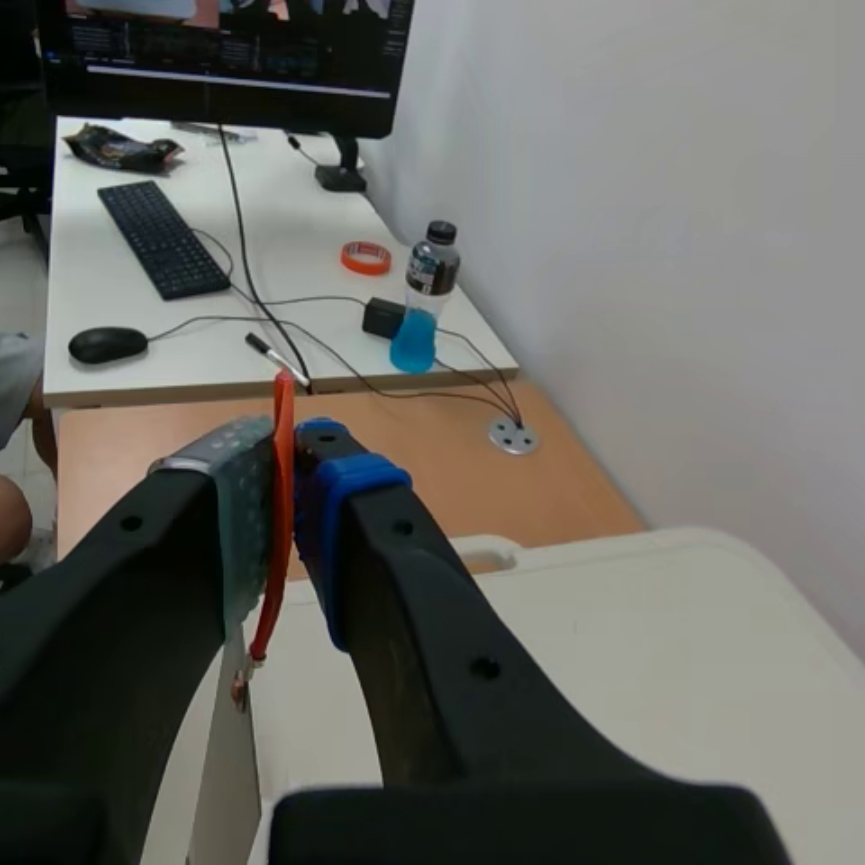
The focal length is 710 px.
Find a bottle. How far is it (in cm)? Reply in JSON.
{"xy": [431, 274], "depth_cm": 95.1}
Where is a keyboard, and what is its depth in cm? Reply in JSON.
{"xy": [172, 253], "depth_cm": 117.7}
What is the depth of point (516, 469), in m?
0.943
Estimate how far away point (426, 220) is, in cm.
140.9
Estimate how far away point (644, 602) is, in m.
0.518
